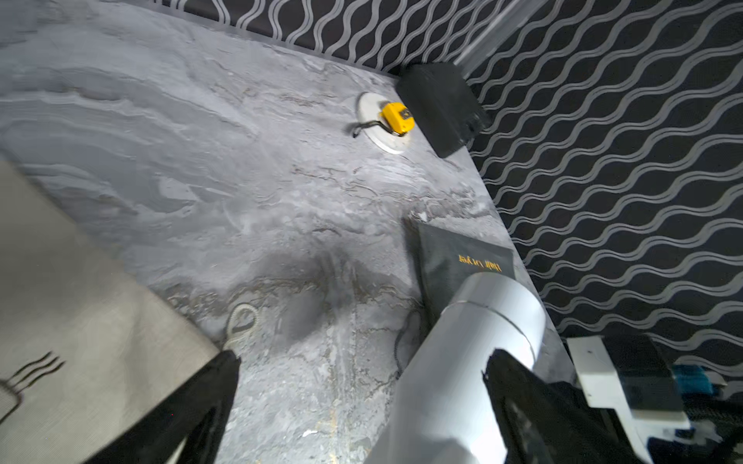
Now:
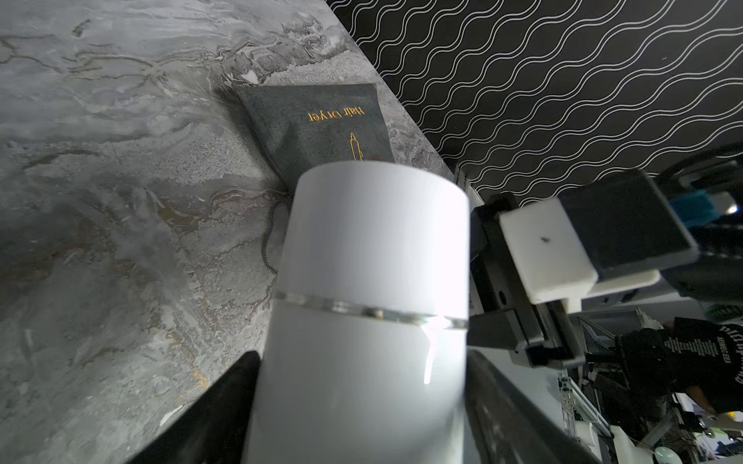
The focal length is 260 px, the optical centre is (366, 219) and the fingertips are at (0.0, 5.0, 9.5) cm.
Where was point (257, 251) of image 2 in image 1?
[392, 340]
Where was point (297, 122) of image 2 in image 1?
[450, 258]
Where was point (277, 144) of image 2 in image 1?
[432, 268]
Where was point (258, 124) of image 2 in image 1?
[424, 250]
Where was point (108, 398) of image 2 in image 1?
[290, 390]
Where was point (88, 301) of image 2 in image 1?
[306, 318]
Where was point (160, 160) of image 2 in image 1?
[363, 250]
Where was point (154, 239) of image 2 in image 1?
[345, 298]
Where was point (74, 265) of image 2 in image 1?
[309, 292]
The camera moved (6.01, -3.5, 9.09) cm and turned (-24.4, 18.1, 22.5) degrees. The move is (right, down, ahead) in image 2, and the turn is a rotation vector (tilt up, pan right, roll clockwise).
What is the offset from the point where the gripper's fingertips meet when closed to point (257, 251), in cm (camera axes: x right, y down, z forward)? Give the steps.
Match in image 1: (392, 340)
Lens distortion: small
With the camera's turn undone = (392, 340) rotated by (24.4, -18.1, -22.5) degrees = (331, 222)
Disparity in x = 331 − 257 = 74 px
Pixels from centre = 331 − 366 = -35 px
Depth = (focal length × move right − pixels from centre × move ahead) / disparity = (260 × 6.01 − (-35) × 9.09) / 74 = (1562.6 − (-318.15)) / 74 = 1880.75 / 74 = 25.4 cm
Right of the camera ≈ -10.7 cm
Down from the camera ≈ 2.9 cm
Offset = (right, down, depth) − fingertips = (-10.7, 2.9, 25.4) − (0.0, 5.0, 9.5) = (-10.7, -2.1, 15.9) cm
Would the fingertips close on that exact spot? no
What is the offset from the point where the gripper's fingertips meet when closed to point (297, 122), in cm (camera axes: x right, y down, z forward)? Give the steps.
Match in image 1: (450, 258)
Lens distortion: small
With the camera's turn undone = (450, 258) rotated by (24.4, -18.1, -22.5) degrees = (354, 128)
Disparity in x = 354 − 297 = 57 px
Pixels from centre = 354 − 366 = -12 px
Depth = (focal length × move right − pixels from centre × move ahead) / disparity = (260 × 6.01 − (-12) × 9.09) / 57 = (1562.6 − (-109.08)) / 57 = 1671.68 / 57 = 29.3 cm
Right of the camera ≈ -7.7 cm
Down from the camera ≈ -10.2 cm
Offset = (right, down, depth) − fingertips = (-7.7, -10.2, 29.3) − (0.0, 5.0, 9.5) = (-7.7, -15.2, 19.8) cm
Would the fingertips close on that exact spot? no
